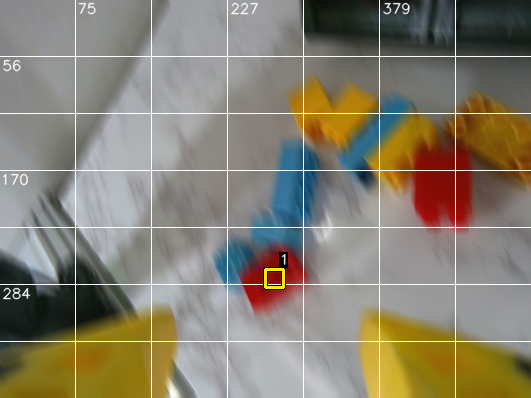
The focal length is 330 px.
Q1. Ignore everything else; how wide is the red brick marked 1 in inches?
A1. 1.4 inches

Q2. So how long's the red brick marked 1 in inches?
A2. 2.1 inches

